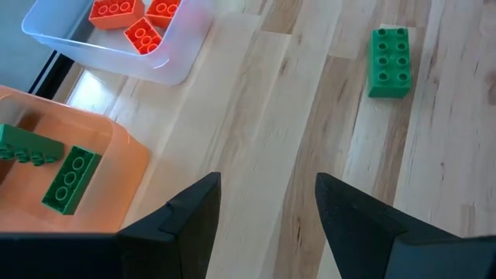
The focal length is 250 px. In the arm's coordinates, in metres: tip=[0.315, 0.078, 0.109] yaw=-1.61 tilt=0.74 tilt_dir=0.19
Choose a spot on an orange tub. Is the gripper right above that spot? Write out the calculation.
Orange tub: at (33, 184)
Going straight down, the gripper lands at: (290, 211)
Offset right in the picture ≈ -0.284 m
Offset up in the picture ≈ 0.034 m
Picture right, in the arm's axes = (cos(yaw), sin(yaw)) = (cos(-1.61), sin(-1.61)) = (-0.039, -0.999)
Picture up, in the arm's axes = (-sin(yaw), cos(yaw)) = (0.999, -0.039)
Move = offset right · picture right + offset up · picture up = -0.284 · (-0.039, -0.999) + 0.034 · (0.999, -0.039) = (0.045, 0.282) m
New position = tip + move = (0.315, 0.078) + (0.045, 0.282) = (0.360, 0.360) m
Distance to move = √(0.045² + 0.282²) = 0.286 m
Lined up (within 0.02 m)? 0.286 ≥ 0.02, so no
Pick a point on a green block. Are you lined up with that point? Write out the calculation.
Green block: at (389, 63)
Going straight down, the gripper lands at: (290, 211)
Offset right in the picture ≈ 0.097 m
Offset up in the picture ≈ 0.125 m
Picture right, in the arm's axes = (cos(yaw), sin(yaw)) = (cos(-1.61), sin(-1.61)) = (-0.039, -0.999)
Picture up, in the arm's axes = (-sin(yaw), cos(yaw)) = (0.999, -0.039)
Move = offset right · picture right + offset up · picture up = 0.097 · (-0.039, -0.999) + 0.125 · (0.999, -0.039) = (0.121, -0.102) m
New position = tip + move = (0.315, 0.078) + (0.121, -0.102) = (0.436, -0.024) m
Distance to move = √(0.121² + (-0.102)²) = 0.158 m
Lined up (within 0.02 m)? 0.158 ≥ 0.02, so no
